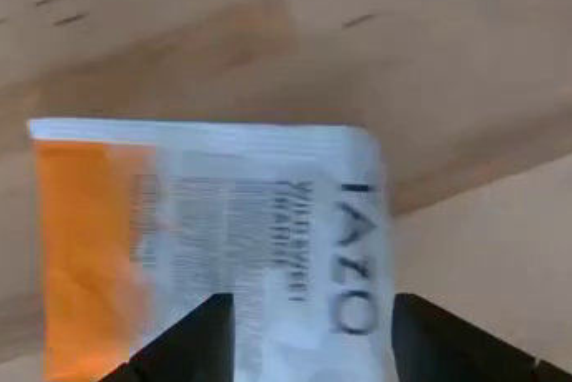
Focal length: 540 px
**What forward advance puts the fingertips level with the white-and-orange square paper tea sachet seen at (213, 269)?**
1.6 centimeters.

**gripper axis vs the white-and-orange square paper tea sachet seen at (213, 269): inside 3.8 centimeters?**
Yes.

